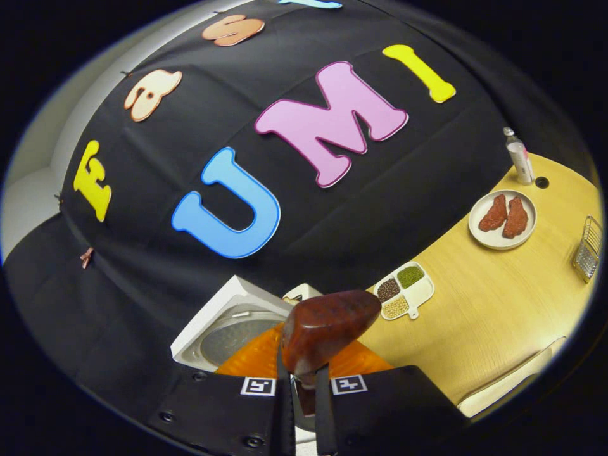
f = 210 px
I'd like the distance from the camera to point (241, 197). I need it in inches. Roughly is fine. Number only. 21
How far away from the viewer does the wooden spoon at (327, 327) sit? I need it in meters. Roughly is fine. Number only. 0.06
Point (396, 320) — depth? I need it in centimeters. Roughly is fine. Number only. 42
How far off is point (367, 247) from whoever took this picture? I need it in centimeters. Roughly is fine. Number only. 61
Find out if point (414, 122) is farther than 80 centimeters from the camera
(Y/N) N.
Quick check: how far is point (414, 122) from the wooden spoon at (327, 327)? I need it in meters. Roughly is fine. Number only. 0.65
